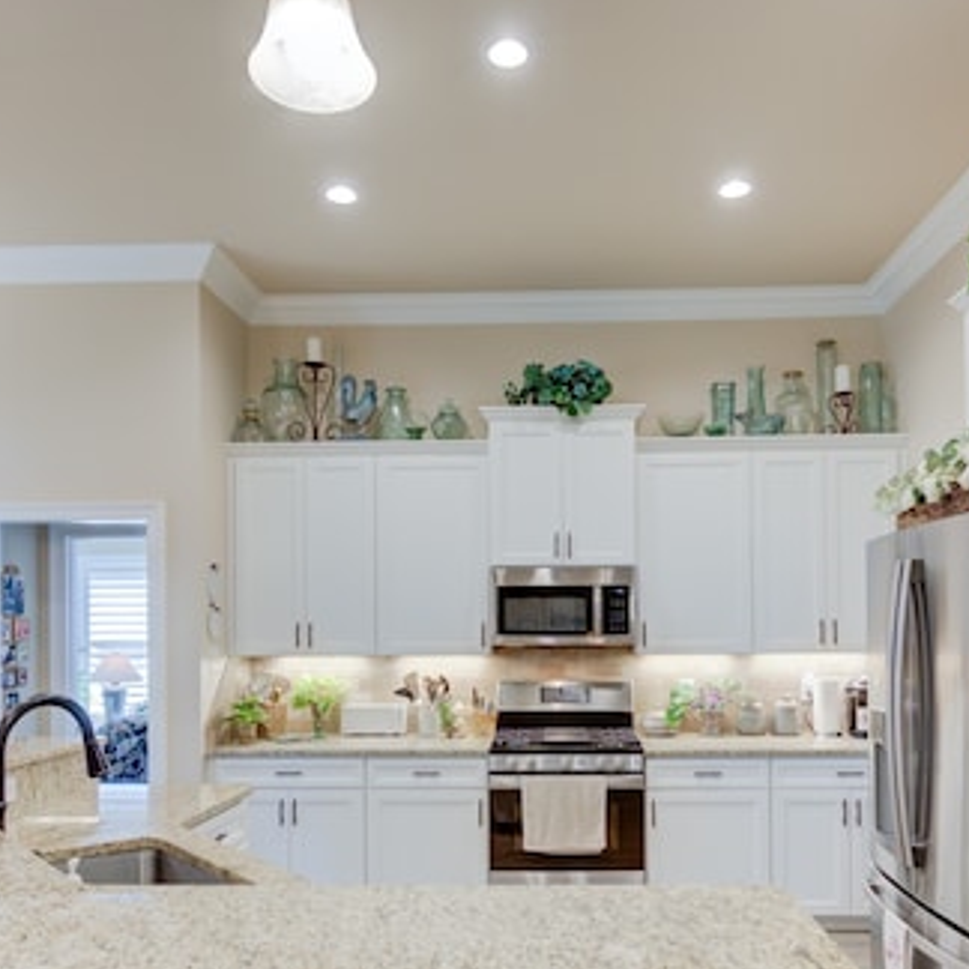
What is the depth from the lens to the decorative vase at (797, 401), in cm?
475.4
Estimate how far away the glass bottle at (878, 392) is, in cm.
474.6
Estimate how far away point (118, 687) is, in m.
4.512
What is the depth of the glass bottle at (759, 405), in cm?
480.9
